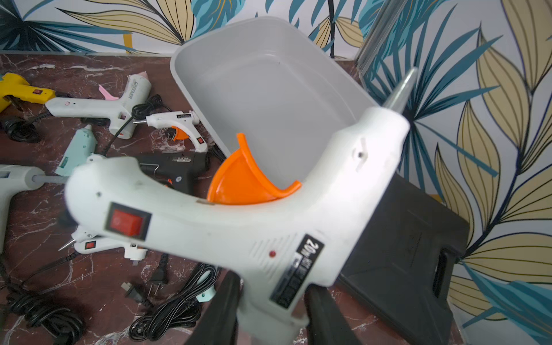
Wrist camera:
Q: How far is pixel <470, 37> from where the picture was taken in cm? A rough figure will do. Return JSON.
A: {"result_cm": 35}
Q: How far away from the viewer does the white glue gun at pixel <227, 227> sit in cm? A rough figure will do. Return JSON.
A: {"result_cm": 7}
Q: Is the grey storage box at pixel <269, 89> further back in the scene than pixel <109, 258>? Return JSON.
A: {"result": true}
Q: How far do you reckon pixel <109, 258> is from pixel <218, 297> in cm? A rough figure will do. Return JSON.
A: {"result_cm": 38}
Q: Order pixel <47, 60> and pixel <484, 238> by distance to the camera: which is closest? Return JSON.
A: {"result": "pixel <484, 238>"}
